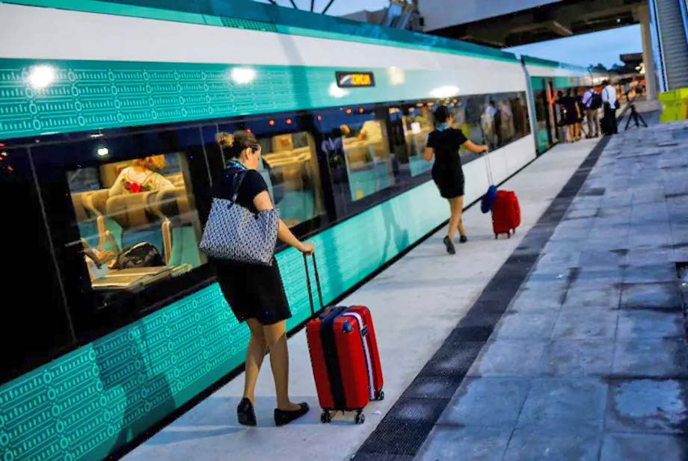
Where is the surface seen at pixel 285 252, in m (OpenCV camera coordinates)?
(-0.52, 0.20, 5.57)

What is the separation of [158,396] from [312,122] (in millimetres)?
3257

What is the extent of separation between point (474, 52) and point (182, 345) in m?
10.4

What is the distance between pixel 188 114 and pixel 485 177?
9053mm

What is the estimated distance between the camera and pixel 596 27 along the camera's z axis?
43188 mm

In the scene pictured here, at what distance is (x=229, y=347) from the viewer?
15.8ft

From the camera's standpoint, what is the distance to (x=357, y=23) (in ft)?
25.3

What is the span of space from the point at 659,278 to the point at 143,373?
4.26 metres

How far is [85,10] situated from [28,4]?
429 mm

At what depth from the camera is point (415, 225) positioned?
8.83 meters

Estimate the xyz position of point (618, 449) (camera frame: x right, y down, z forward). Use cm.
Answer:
(129, 103, 298)

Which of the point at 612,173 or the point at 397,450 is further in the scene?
the point at 612,173

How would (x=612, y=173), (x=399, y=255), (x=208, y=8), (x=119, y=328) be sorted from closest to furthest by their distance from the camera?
(x=119, y=328) → (x=208, y=8) → (x=399, y=255) → (x=612, y=173)

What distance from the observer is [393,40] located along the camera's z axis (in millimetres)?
8742

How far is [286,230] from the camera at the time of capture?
367cm

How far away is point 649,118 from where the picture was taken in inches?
1024

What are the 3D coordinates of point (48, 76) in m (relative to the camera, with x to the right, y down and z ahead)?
(-1.67, -0.87, 3.58)

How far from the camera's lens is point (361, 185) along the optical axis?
7.35m

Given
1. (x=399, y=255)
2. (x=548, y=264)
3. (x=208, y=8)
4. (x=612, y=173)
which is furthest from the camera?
(x=612, y=173)

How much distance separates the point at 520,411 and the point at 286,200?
320 centimetres

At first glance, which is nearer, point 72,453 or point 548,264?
point 72,453

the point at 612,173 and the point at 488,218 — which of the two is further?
the point at 612,173

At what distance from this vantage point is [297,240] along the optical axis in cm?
367
